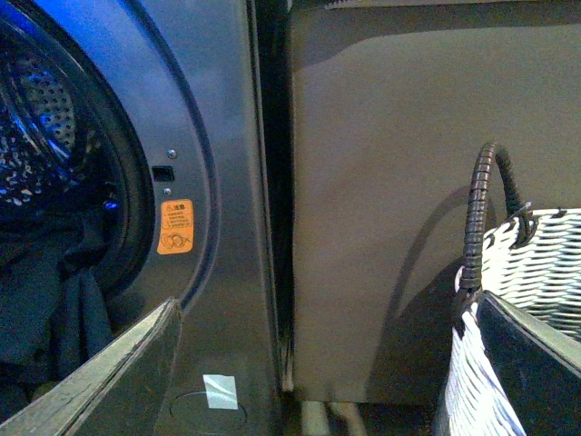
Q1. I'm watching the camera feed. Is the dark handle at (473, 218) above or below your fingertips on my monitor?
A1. The dark handle at (473, 218) appears above the fingertips in the picture.

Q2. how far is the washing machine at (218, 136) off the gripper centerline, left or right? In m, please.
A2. From here, 0.069 m to the left.

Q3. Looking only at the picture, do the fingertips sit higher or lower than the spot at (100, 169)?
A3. In the picture, the fingertips appear lower than the spot at (100, 169).

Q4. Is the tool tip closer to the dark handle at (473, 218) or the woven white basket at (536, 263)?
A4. It's the dark handle.

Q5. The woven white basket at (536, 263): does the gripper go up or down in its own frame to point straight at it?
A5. Move the gripper down.

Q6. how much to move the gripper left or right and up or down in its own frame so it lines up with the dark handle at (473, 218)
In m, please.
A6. Shift 0.105 m to the right and 0.040 m down.

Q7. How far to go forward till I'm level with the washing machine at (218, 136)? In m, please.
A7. Around 0.220 m to go.

